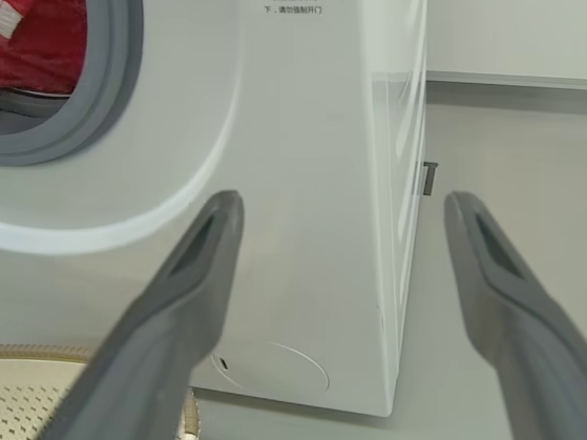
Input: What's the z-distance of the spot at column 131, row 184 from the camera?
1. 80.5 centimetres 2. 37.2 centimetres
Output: 2
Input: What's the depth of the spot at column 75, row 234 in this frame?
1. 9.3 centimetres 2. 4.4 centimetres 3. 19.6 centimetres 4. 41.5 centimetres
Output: 4
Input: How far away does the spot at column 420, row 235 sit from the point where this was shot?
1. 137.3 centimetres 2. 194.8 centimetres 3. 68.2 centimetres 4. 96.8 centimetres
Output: 3
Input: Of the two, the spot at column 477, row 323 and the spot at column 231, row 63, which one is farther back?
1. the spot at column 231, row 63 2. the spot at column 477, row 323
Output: 1
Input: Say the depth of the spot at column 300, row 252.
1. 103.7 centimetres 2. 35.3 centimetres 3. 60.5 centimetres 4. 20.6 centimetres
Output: 2
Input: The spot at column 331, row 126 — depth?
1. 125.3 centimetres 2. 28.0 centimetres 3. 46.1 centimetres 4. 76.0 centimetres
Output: 2
